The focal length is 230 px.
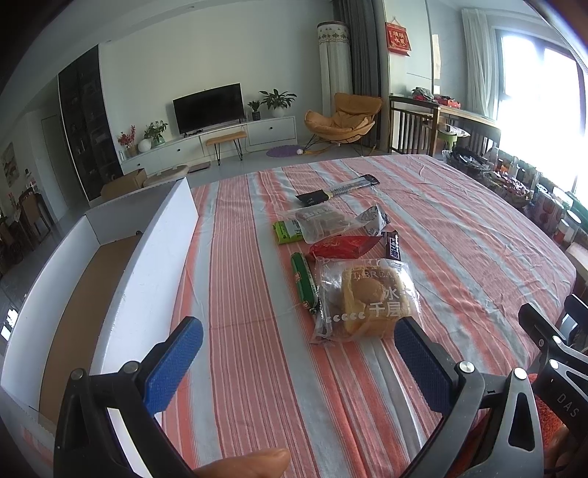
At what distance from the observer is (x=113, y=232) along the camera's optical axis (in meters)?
0.397

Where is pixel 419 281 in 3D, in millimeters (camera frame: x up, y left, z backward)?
(-39, -168, -278)

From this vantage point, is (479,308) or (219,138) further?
(219,138)

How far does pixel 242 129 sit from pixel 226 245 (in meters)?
2.570

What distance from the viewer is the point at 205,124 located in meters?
2.355

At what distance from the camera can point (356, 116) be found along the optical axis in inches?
78.23

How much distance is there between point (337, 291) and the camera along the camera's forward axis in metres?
0.229

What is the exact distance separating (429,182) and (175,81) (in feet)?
9.986

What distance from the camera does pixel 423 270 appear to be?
29.3 centimetres

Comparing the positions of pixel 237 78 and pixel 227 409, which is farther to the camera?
pixel 237 78

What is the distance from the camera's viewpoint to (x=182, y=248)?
1.136 feet

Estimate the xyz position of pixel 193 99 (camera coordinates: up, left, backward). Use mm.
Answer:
(1891, 1282, -2107)

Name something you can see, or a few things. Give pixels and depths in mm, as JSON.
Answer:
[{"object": "bread bag", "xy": [368, 298], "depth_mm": 211}, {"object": "open white cardboard box", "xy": [147, 265], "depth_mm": 224}, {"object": "dark chocolate bar", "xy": [392, 245], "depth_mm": 312}, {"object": "green sausage stick", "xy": [303, 281], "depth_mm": 276}, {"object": "green wrapper", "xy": [289, 231], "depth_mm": 368}, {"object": "red packet", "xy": [346, 245], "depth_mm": 268}]

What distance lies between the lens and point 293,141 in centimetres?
265.5

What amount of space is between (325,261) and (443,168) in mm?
658

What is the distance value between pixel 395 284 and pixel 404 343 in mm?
138

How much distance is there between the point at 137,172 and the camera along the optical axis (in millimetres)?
2145
